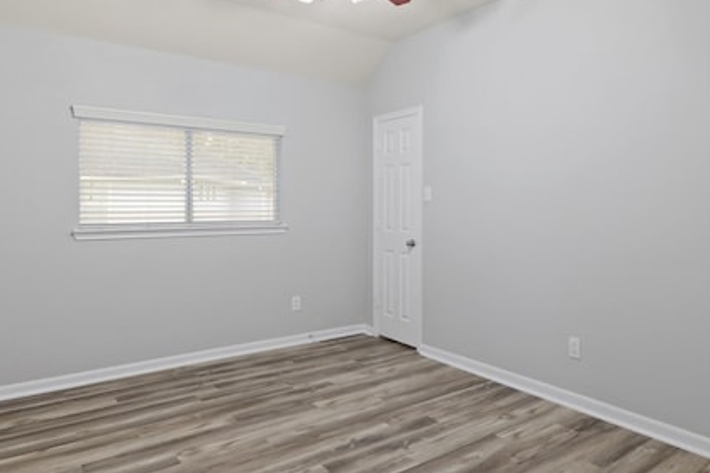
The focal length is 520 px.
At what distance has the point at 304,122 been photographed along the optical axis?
15.8ft

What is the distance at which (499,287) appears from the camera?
370cm

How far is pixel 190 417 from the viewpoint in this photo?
3.37m

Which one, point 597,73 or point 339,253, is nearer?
point 597,73

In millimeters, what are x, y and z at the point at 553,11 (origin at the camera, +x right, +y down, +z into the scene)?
(1289, -1468, 3123)

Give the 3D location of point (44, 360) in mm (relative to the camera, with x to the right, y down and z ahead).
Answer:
(-2046, 807, 3931)

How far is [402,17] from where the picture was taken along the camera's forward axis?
3998 mm

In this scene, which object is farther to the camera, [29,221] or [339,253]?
[339,253]

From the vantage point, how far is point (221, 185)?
4564 mm

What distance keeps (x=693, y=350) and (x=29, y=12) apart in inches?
177

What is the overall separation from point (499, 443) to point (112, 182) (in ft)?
10.6

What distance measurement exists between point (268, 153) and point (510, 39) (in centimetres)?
235

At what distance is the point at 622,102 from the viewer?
2780mm

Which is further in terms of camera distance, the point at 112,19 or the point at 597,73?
the point at 112,19

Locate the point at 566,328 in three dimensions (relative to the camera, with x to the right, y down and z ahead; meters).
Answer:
(1.35, 0.58, 3.21)

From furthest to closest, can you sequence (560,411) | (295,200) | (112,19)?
1. (295,200)
2. (112,19)
3. (560,411)

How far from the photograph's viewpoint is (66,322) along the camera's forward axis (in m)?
3.98

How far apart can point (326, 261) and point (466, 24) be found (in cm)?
249

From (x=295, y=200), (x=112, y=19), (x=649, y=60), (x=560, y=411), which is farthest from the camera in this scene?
(x=295, y=200)

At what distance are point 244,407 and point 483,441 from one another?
1.50 m

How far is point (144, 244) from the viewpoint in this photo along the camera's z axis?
4.22 m

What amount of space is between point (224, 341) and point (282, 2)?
108 inches

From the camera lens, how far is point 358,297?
521 centimetres
